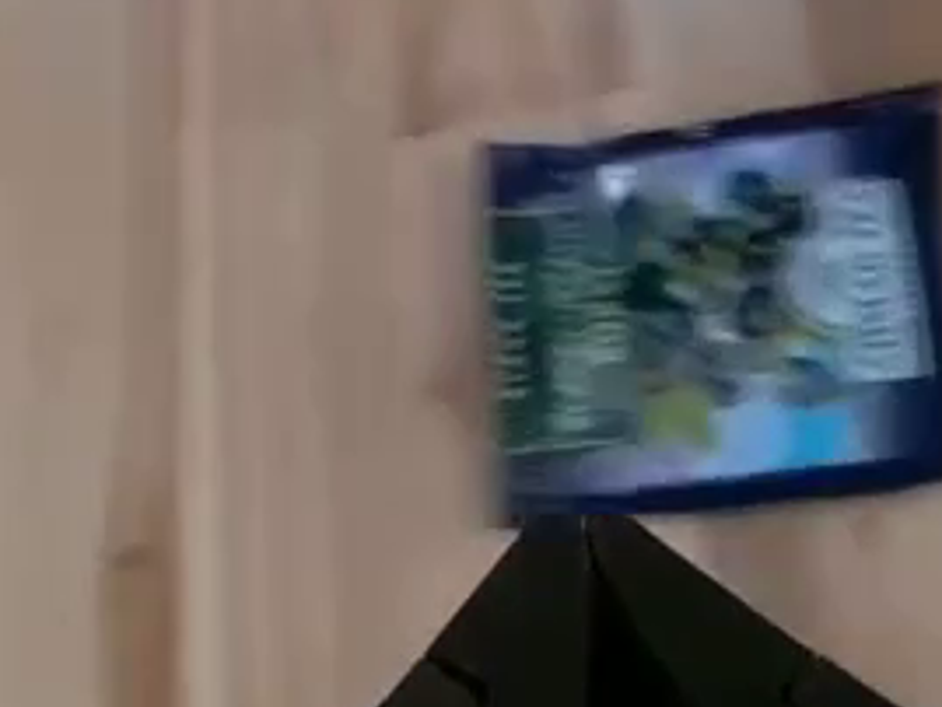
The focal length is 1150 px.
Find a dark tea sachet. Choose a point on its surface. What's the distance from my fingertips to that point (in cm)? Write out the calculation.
Where the fingertips would meet: pixel (605, 558), depth ≈ 10.9 cm
Dark tea sachet: pixel (730, 337), depth ≈ 17.7 cm
Forward = object depth − fingertip depth = 17.7 − 10.9 = 6.8 cm
Right of the fingertips ≈ 2.6 cm
Down from the fingertips ≈ -2.3 cm
Total distance = √(forward² + right² + down²) = √(6.8² + 2.6² + (-2.3)²) = 7.6 cm
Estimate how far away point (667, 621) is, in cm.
8.0
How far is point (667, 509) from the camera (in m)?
0.171
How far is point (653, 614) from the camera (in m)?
0.082
